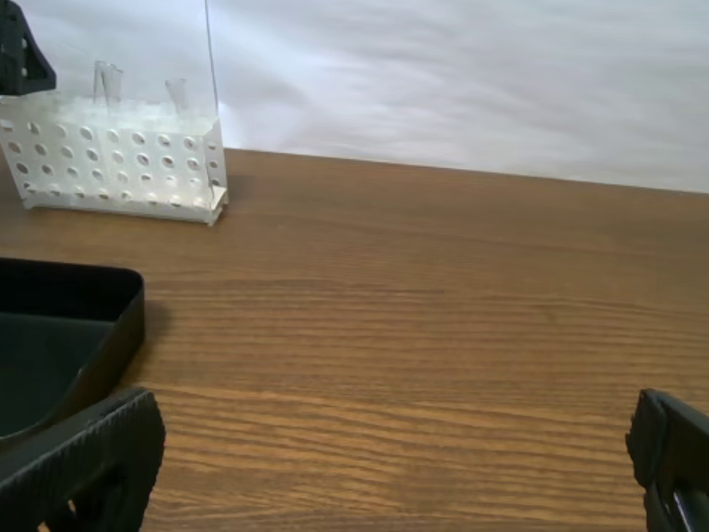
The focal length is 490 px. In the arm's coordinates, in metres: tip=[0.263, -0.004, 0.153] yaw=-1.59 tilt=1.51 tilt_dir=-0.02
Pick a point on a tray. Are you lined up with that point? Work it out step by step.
Tray: pixel (11, 339)
Spot straight below the gripper: below the picture
Gap right in the picture ~ -0.244 m
Gap up in the picture ~ 0.171 m
Picture right, in the arm's axes = (cos(yaw), sin(yaw)) = (cos(-1.59), sin(-1.59)) = (-0.019, -1.000)
Picture up, in the arm's axes = (-sin(yaw), cos(yaw)) = (1.000, -0.019)
Move = gap right * picture right + gap up * picture up = -0.244 * (-0.019, -1.000) + 0.171 * (1.000, -0.019) = (0.176, 0.241) m
New position = tip + move = (0.263, -0.004) + (0.176, 0.241) = (0.439, 0.237) m
Length of the move = sqrt(0.176**2 + 0.241**2) = 0.298 m
Lined up (within 0.02 m)? 0.298 >= 0.02, so no
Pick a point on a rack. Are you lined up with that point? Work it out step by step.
Rack: pixel (109, 153)
Spot straight below the gripper: below the picture
Gap right in the picture ~ -0.252 m
Gap up in the picture ~ 0.338 m
Picture right, in the arm's axes = (cos(yaw), sin(yaw)) = (cos(-1.59), sin(-1.59)) = (-0.019, -1.000)
Picture up, in the arm's axes = (-sin(yaw), cos(yaw)) = (1.000, -0.019)
Move = gap right * picture right + gap up * picture up = -0.252 * (-0.019, -1.000) + 0.338 * (1.000, -0.019) = (0.343, 0.246) m
New position = tip + move = (0.263, -0.004) + (0.343, 0.246) = (0.606, 0.242) m
Length of the move = sqrt(0.343**2 + 0.246**2) = 0.422 m
Lined up (within 0.02 m)? 0.422 >= 0.02, so no
